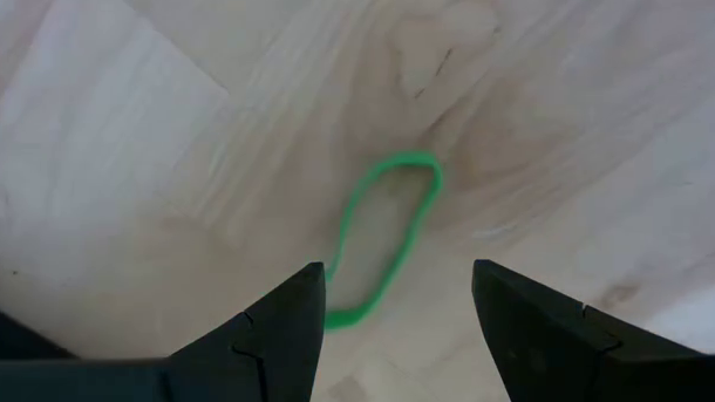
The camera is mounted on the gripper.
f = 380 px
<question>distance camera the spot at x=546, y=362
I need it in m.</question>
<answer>about 0.070 m</answer>
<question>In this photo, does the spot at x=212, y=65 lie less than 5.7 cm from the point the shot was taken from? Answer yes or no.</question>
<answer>no</answer>
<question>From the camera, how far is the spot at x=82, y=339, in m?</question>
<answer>about 0.142 m</answer>
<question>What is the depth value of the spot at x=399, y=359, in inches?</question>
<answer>about 5.6 in</answer>
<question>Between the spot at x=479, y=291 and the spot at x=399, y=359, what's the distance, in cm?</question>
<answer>about 5.8 cm</answer>
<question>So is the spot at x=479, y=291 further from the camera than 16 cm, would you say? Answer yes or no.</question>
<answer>no</answer>
